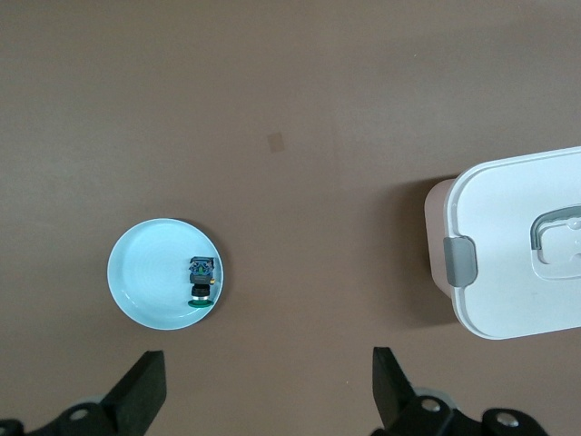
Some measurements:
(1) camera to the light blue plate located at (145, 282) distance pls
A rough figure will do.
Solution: Roughly 58 cm.
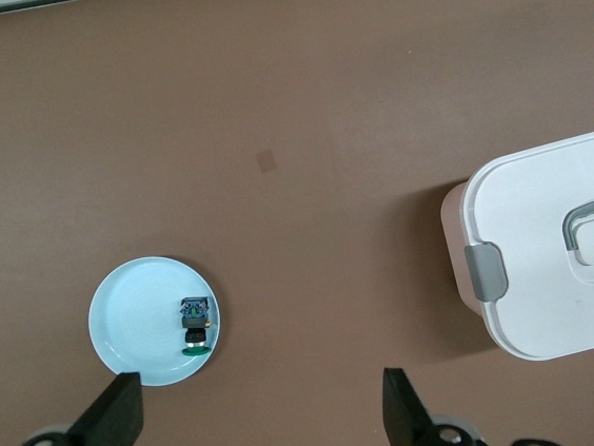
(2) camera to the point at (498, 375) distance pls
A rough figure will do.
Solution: Roughly 61 cm.
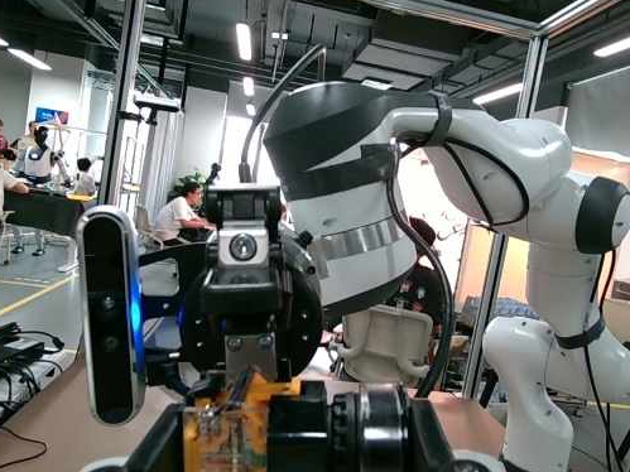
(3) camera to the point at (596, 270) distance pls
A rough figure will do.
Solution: Roughly 72 cm.
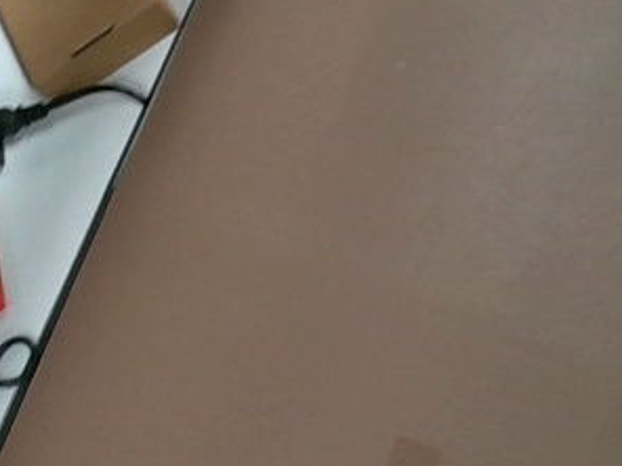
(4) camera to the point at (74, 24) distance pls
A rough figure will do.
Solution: Roughly 61 cm.
